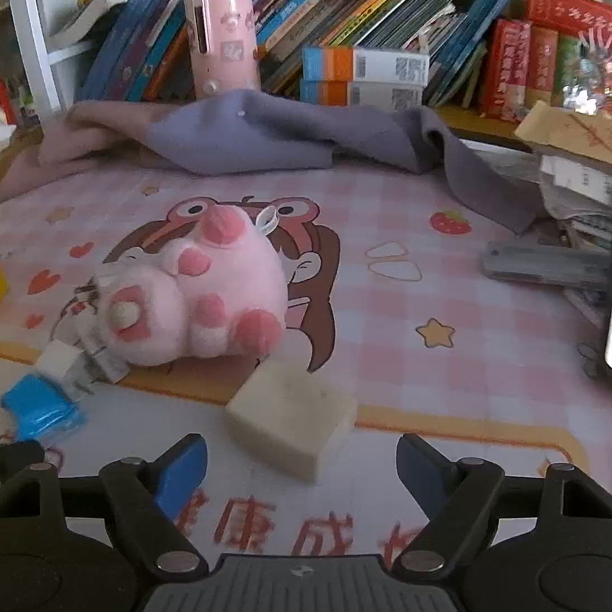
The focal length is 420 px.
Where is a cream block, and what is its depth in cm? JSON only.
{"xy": [295, 416], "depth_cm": 18.6}
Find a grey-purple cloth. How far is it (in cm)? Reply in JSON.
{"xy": [269, 133], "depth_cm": 39.2}
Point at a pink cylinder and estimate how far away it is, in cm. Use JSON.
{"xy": [223, 41], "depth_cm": 38.0}
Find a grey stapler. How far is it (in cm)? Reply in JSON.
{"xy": [542, 263], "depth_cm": 27.2}
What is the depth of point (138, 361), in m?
0.211
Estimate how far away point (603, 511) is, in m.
0.062
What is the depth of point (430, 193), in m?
0.372
